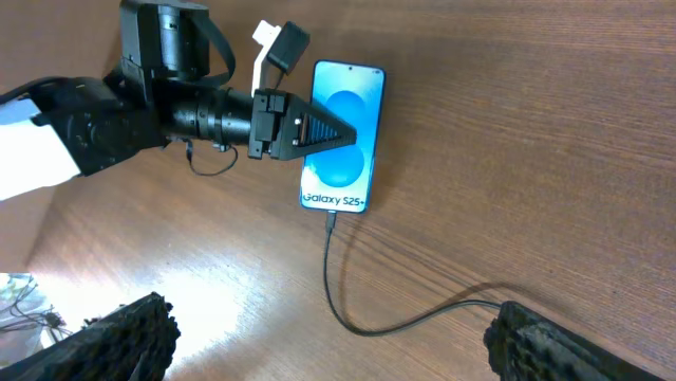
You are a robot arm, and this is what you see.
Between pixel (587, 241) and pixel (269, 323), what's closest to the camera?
Pixel (587, 241), it seems.

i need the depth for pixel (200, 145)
Estimated at 582 mm.

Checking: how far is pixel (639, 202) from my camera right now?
I'd estimate 282 mm.

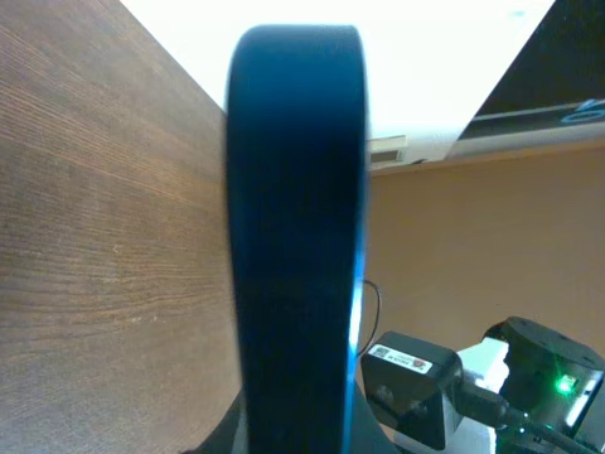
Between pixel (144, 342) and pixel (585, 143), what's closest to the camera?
Pixel (144, 342), it seems.

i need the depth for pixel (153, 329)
Estimated at 315 mm.

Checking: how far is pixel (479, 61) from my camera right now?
I'd estimate 460 mm.

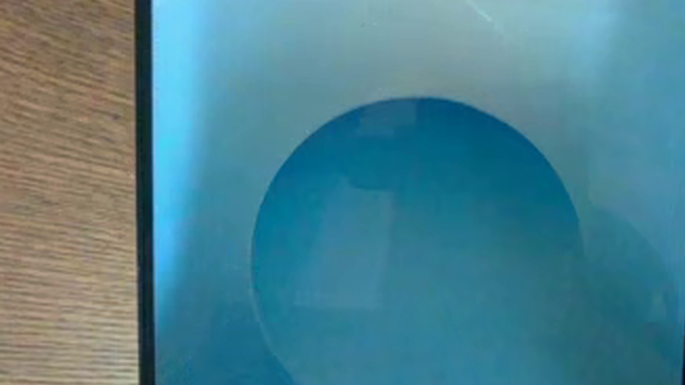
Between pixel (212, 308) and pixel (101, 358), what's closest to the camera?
Pixel (212, 308), it seems.

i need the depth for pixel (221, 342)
Estimated at 98 mm.

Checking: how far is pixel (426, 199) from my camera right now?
I'd estimate 93 mm.

